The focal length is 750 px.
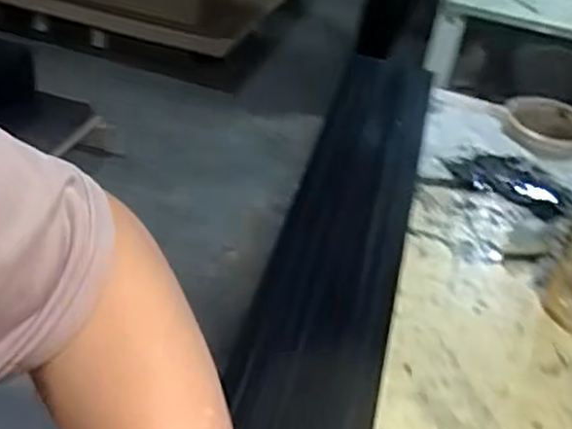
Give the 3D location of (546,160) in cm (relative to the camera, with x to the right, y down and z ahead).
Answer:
(37.2, -7.7, 109.6)

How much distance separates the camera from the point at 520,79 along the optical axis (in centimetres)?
169.4

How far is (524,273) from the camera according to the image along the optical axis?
86.7cm

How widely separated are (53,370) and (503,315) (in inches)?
23.60

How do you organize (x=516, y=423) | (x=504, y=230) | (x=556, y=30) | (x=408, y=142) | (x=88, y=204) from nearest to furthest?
(x=88, y=204) → (x=408, y=142) → (x=516, y=423) → (x=504, y=230) → (x=556, y=30)

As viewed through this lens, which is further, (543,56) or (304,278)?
(543,56)

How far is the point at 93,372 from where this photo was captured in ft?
0.978

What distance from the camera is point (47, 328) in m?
0.301

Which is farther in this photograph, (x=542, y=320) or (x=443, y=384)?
(x=542, y=320)

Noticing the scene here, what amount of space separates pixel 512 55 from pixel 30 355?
1512 mm

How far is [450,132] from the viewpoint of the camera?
1.124m

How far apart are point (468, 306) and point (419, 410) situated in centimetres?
16.2

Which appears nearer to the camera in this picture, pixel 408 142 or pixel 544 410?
pixel 408 142

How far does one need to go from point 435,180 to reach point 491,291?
8.61 inches

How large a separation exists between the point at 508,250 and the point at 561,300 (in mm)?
93

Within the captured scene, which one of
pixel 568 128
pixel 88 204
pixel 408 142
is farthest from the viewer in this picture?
pixel 568 128

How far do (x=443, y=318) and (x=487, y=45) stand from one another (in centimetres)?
101.4

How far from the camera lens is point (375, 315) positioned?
0.475 metres

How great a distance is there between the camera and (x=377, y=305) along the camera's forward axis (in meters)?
0.478

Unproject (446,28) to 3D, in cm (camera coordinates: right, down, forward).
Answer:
(32.9, -38.4, 156.7)

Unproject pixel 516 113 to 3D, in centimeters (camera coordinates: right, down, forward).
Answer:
(35.3, -15.6, 117.3)

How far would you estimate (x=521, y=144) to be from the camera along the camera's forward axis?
1140 mm

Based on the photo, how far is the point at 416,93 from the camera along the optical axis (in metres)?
0.678
